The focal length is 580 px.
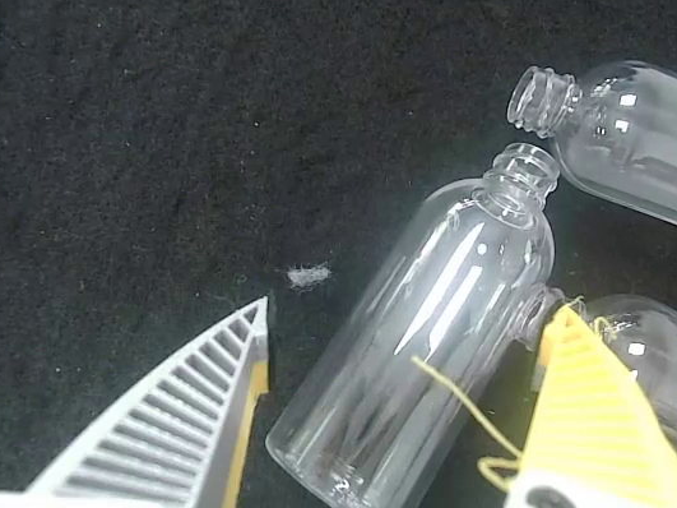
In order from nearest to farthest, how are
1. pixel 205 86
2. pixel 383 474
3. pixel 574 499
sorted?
pixel 574 499, pixel 383 474, pixel 205 86

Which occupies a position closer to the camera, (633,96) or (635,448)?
(635,448)

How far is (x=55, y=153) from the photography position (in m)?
0.179

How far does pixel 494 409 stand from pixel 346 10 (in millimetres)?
141

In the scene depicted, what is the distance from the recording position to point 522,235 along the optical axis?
0.499 ft

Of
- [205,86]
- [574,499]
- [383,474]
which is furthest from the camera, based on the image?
[205,86]

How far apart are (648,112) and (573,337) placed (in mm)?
78

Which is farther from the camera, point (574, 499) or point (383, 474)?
point (383, 474)

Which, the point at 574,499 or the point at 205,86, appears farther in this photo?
the point at 205,86

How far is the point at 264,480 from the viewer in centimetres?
17.1

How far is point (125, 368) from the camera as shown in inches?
6.76

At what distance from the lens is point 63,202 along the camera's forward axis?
177 millimetres

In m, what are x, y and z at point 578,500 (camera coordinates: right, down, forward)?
(0.032, 0.032, 0.078)

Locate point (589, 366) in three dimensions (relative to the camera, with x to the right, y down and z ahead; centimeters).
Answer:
(5.0, 2.2, 11.7)

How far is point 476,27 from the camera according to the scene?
0.204 m

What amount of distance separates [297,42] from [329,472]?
136 mm

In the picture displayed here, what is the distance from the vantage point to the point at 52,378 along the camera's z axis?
169mm

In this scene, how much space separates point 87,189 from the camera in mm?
179

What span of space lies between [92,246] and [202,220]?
3.3 cm

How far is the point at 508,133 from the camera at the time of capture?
197mm

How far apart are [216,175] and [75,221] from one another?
4.4 cm

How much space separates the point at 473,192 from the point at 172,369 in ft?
0.308

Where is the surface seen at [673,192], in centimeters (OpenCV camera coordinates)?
(9.7, -1.8, 16.8)
